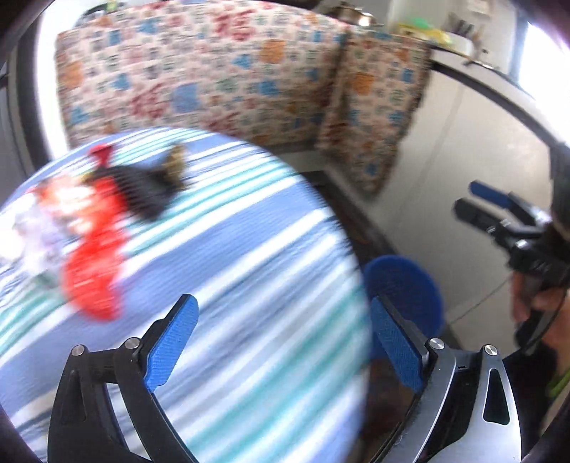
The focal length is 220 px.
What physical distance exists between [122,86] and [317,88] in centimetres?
64.6

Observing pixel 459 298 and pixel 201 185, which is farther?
pixel 459 298

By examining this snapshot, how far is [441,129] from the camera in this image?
452mm

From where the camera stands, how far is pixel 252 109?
2.087 feet

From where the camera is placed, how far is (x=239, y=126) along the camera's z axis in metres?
0.67

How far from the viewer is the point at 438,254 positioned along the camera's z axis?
1.875 ft

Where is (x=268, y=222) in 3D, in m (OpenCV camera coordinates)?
(-0.015, -0.015, 0.242)

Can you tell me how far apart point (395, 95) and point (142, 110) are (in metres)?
0.76

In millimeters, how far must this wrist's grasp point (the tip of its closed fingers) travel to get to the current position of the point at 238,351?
63

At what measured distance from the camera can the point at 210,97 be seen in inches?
21.39

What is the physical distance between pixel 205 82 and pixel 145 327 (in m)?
0.64

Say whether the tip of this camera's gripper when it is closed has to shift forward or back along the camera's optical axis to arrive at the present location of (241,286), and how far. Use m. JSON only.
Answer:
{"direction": "forward", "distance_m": 0.054}

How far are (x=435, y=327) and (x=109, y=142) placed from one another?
841mm

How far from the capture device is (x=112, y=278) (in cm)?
13.3

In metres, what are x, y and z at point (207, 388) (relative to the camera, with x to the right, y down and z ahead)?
(-0.053, 0.108, 0.122)

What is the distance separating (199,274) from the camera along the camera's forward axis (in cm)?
18.5

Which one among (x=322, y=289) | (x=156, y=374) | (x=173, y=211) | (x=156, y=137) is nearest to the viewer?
(x=156, y=374)

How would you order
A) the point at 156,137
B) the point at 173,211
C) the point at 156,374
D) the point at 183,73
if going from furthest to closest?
the point at 183,73 → the point at 156,137 → the point at 173,211 → the point at 156,374

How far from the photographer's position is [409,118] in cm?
53.0

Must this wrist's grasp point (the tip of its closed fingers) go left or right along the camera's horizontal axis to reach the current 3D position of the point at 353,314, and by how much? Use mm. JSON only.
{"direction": "right", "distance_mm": 65}

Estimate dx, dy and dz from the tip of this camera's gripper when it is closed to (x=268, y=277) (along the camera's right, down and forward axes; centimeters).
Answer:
(-1.2, 0.3, 6.5)

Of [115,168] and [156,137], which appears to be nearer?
[115,168]

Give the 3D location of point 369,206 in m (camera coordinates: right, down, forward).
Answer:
(0.344, -0.115, 0.814)

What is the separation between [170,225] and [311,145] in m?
0.79

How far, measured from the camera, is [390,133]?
0.58m

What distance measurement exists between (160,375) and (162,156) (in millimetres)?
337
